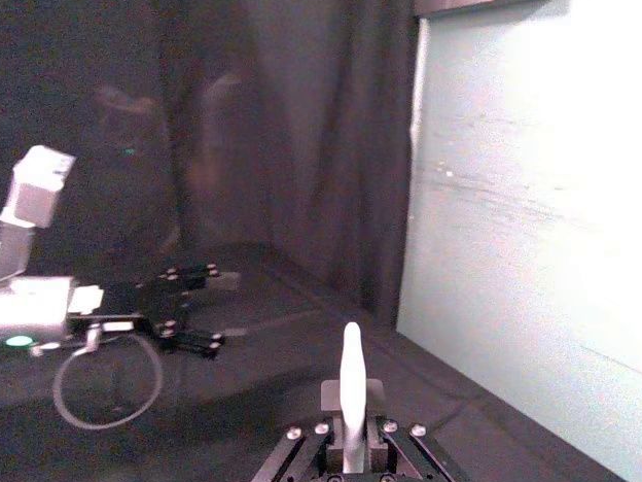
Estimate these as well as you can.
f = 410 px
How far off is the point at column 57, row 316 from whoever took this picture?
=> roughly 34.1 cm
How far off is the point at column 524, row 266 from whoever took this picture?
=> roughly 72.6 cm
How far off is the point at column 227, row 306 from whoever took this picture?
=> roughly 63.3 cm
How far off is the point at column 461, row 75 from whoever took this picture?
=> roughly 77.5 cm
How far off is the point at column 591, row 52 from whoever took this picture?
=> roughly 59.3 cm
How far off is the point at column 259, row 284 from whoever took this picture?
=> roughly 71.4 cm
